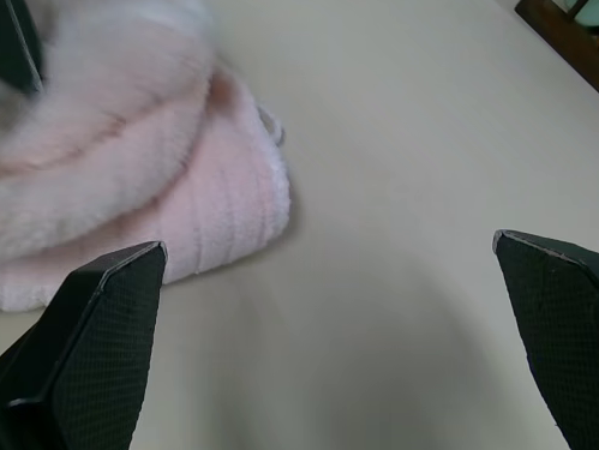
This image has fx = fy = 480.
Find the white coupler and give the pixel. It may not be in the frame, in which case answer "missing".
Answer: missing
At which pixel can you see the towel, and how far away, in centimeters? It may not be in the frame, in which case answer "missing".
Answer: [109, 167], 13.5 cm
